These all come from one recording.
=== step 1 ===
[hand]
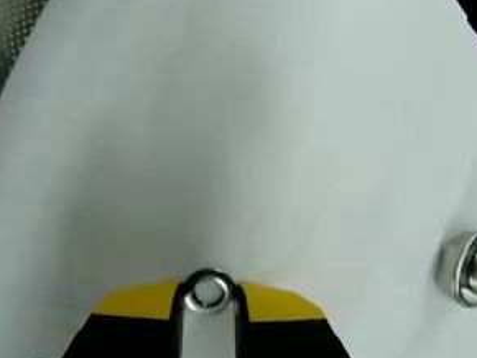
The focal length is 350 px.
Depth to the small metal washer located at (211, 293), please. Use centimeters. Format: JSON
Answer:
{"value_cm": 12.9}
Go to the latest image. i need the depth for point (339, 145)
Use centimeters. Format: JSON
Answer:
{"value_cm": 13.7}
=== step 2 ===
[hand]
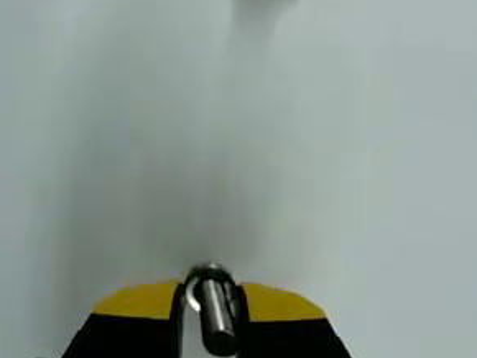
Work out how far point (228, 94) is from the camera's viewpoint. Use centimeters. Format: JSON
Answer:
{"value_cm": 14.4}
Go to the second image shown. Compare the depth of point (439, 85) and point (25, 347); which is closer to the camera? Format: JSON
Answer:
{"value": "point (25, 347)"}
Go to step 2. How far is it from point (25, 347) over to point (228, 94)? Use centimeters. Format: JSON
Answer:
{"value_cm": 15.0}
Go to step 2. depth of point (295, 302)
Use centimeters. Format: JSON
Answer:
{"value_cm": 9.6}
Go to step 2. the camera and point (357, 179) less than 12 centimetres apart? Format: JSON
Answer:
{"value": false}
